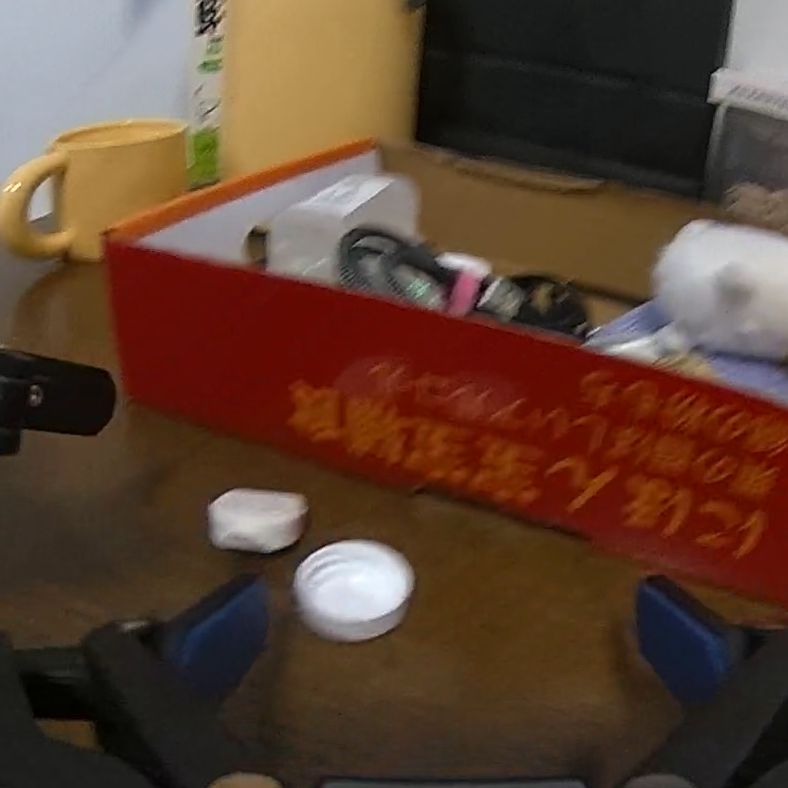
Q1. Give me the depth of the cardboard box at 700,480.
(a) 193 millimetres (b) 350 millimetres
A1. a

Q2. gripper aperture needed for the white bottle cap at 351,587?
(a) 48 millimetres (b) 21 millimetres (c) 32 millimetres (d) 73 millimetres
A2. c

Q3. What depth would a depth sensor at the camera report for the white bottle cap at 351,587?
(a) 730 millimetres (b) 368 millimetres (c) 1447 millimetres (d) 186 millimetres
A3. d

